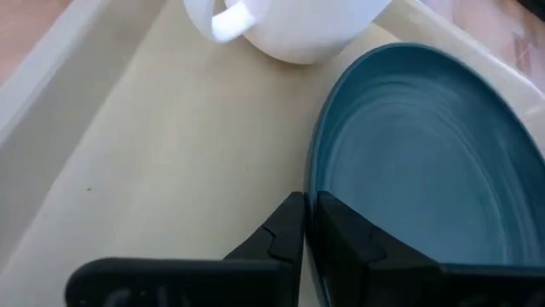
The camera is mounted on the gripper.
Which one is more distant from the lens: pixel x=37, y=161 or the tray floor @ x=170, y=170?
The tray floor @ x=170, y=170.
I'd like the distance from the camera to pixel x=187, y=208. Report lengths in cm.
~11.9 centimeters.
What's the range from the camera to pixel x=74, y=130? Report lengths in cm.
~10.8 centimeters.
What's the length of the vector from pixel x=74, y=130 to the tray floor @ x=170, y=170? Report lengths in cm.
~4.0 centimeters.
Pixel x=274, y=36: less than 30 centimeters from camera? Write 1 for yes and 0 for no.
1
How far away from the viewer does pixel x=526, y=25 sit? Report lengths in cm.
~34.0 centimeters.
